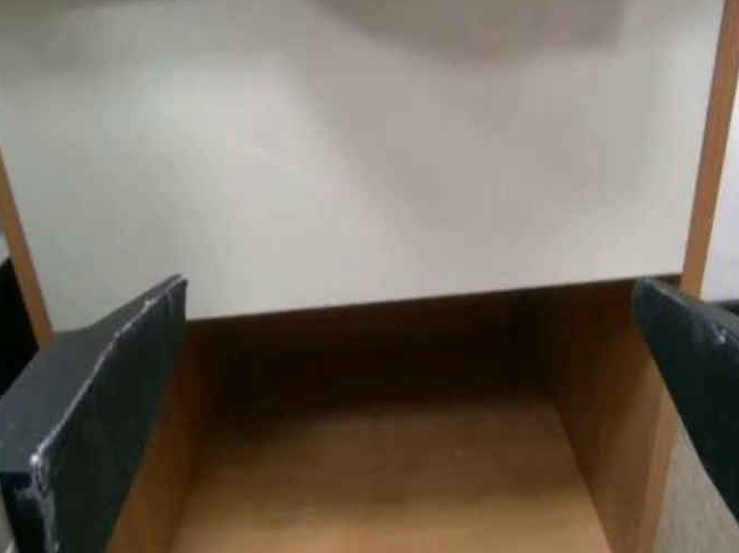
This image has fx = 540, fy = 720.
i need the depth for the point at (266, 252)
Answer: Maybe 28.7 cm.
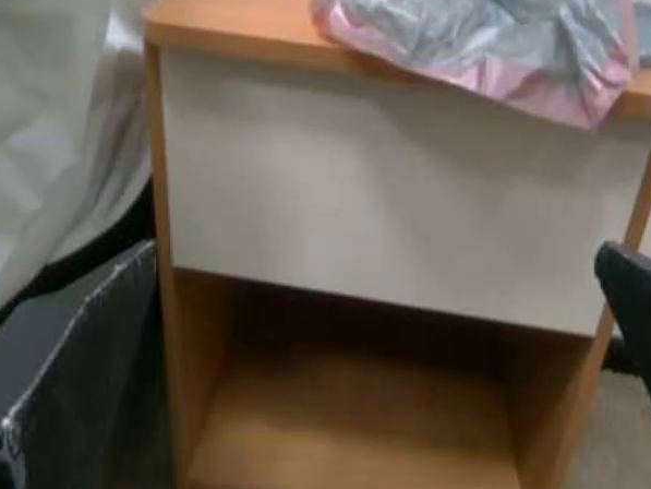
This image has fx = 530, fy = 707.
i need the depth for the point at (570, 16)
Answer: Maybe 33.6 cm.
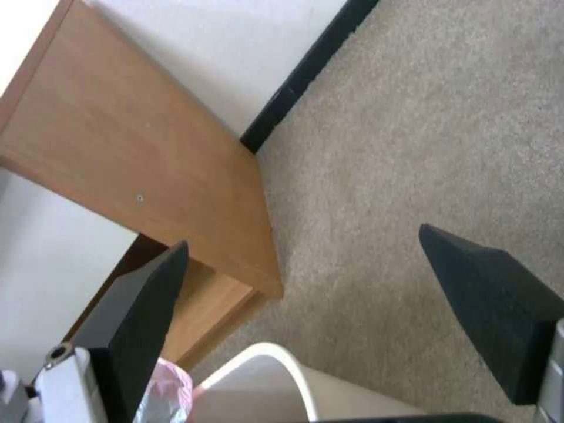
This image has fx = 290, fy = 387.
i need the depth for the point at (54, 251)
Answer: Maybe 35.2 cm.
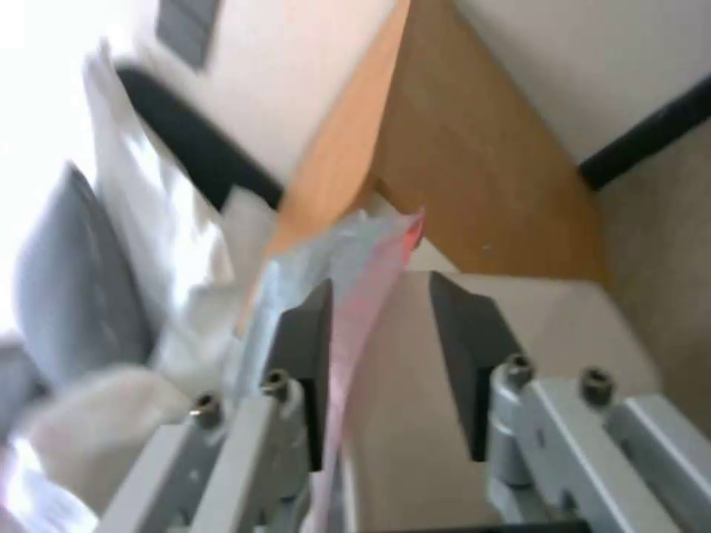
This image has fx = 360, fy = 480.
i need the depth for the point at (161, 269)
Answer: Maybe 72.8 cm.
